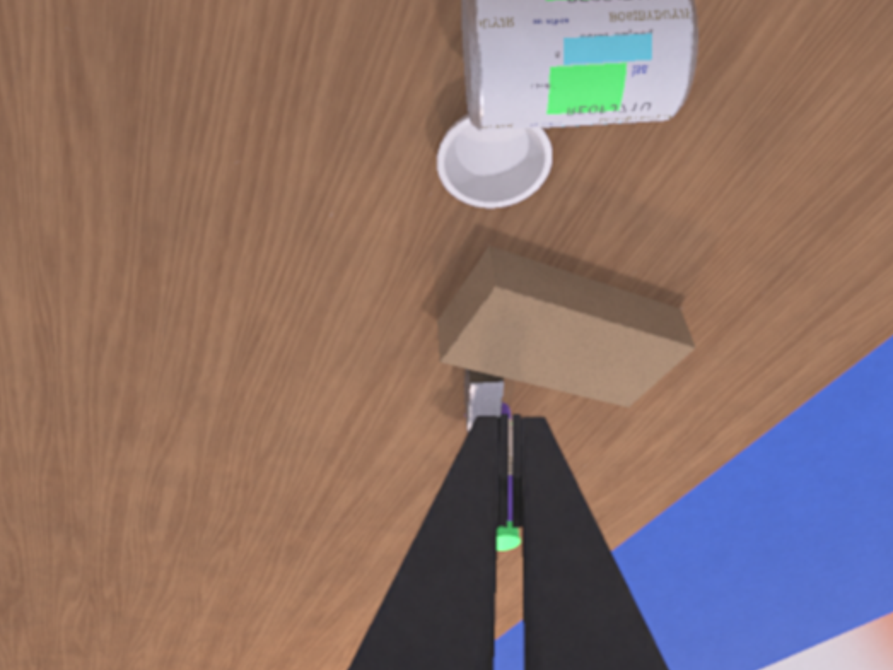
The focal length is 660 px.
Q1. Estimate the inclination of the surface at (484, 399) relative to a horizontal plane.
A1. 0 deg

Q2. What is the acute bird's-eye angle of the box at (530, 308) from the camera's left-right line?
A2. 25 deg

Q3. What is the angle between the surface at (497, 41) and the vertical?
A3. 53 deg

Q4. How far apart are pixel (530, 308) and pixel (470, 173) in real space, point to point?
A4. 11 cm

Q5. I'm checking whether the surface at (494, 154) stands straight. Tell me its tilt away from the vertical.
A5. 90 deg

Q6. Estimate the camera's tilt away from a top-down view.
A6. 50 deg

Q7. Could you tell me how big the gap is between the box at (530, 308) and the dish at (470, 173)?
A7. 5 cm

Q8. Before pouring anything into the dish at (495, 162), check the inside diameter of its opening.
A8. 6 cm

